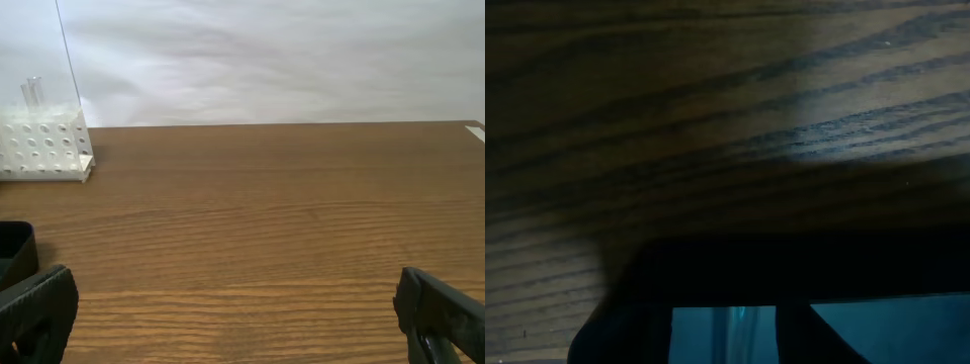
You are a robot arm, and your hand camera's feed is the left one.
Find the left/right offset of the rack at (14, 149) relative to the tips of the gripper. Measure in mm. 296 millimeters left
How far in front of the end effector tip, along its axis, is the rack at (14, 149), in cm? 32.3 centimeters
